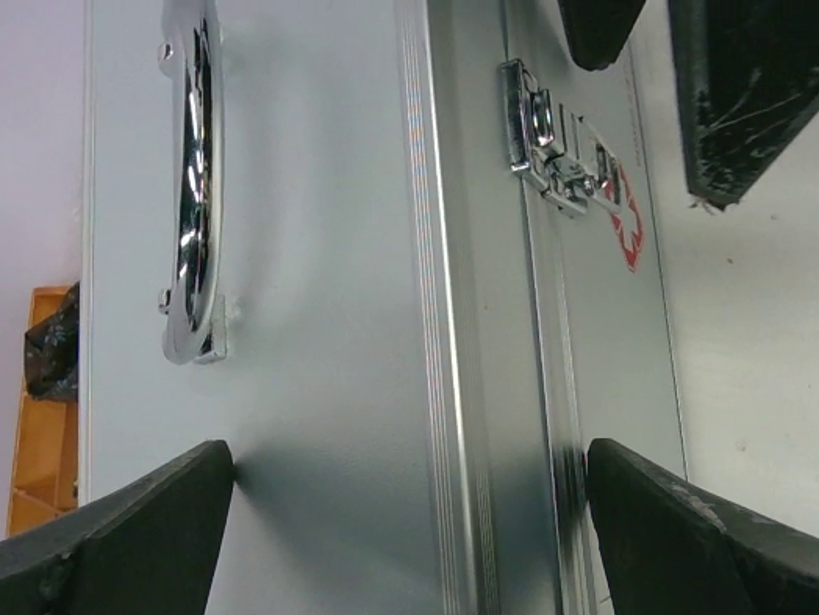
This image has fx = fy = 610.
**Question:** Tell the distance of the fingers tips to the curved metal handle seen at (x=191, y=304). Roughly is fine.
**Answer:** 6 cm.

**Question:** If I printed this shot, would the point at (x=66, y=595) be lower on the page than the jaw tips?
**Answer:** Yes.

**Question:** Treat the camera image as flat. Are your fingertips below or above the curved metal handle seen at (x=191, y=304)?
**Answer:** Below.

